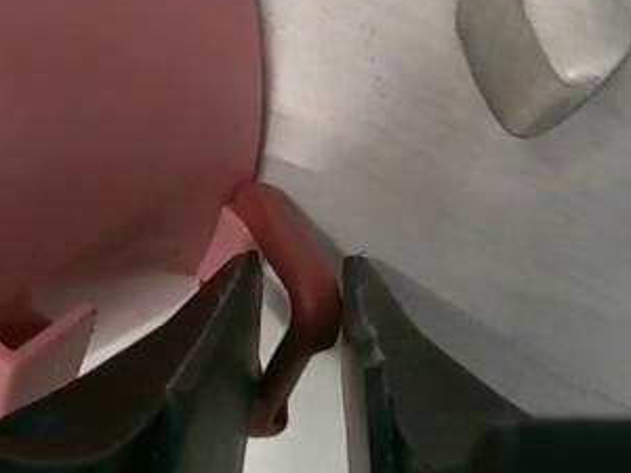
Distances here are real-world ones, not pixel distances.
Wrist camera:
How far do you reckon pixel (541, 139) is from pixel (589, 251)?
1.9 cm
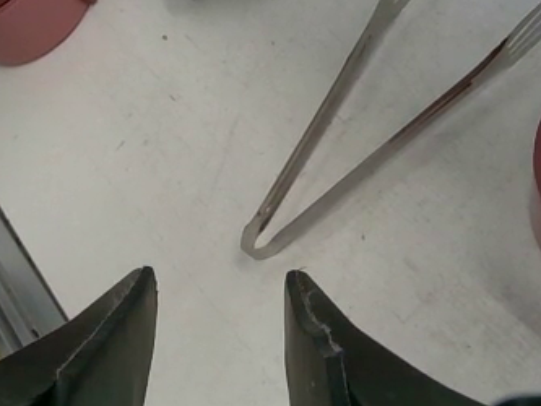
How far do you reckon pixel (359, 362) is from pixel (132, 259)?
41.1 cm
